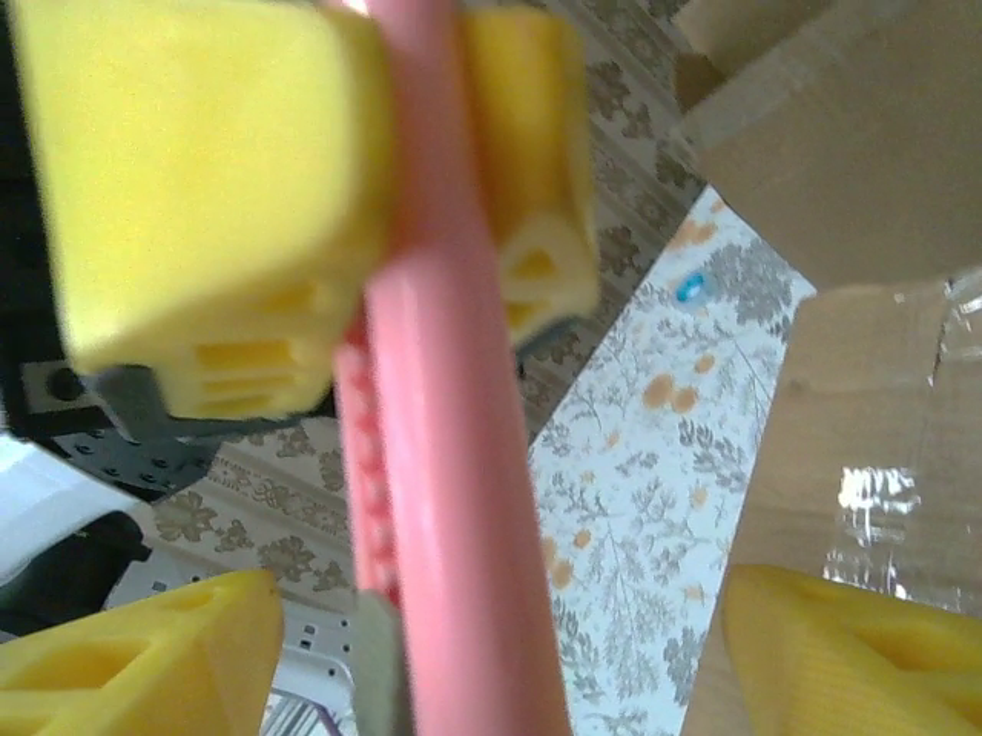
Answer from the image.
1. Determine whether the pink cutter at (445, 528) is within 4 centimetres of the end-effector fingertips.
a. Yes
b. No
b.
